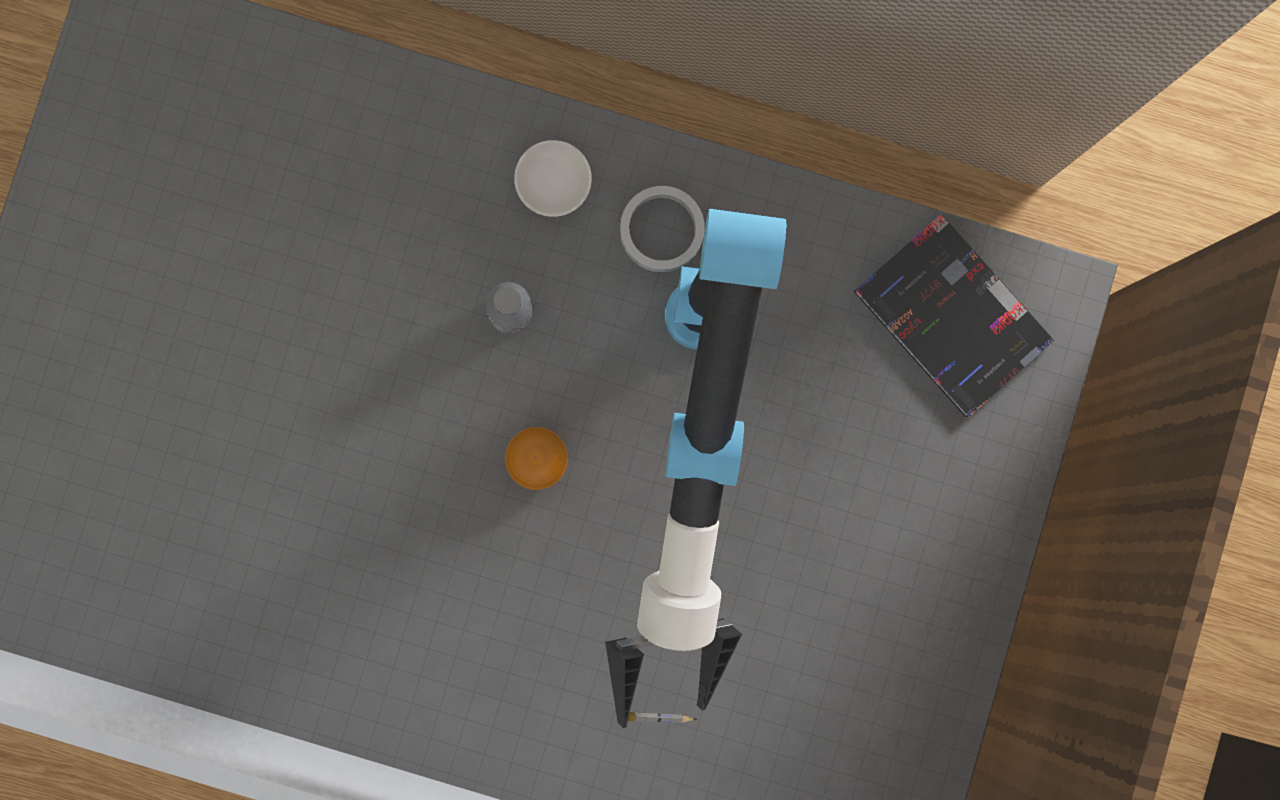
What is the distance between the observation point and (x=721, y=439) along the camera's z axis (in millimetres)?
1947

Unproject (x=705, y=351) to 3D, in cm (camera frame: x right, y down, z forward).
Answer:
(5.7, -4.2, 187.2)

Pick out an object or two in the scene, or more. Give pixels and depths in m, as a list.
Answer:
- bottle (509, 308): 2.340 m

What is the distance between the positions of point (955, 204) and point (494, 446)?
1076mm

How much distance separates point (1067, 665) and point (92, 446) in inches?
43.95

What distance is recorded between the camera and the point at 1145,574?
2161 mm

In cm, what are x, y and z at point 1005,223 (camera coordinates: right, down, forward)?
(55.0, -26.6, 323.8)

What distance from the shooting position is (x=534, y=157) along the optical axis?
8.075 ft

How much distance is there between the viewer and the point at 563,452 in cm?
239.8

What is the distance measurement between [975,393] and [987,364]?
0.04 meters

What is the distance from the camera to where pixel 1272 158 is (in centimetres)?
325.8

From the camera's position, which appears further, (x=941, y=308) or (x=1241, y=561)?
(x=1241, y=561)

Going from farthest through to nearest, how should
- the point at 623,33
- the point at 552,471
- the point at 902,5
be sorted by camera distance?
the point at 623,33 > the point at 902,5 > the point at 552,471

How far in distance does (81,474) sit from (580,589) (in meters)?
0.58

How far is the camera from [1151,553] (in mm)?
2162

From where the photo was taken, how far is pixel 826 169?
3.23 meters

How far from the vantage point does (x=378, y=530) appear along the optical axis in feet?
7.99

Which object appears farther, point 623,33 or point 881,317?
point 623,33
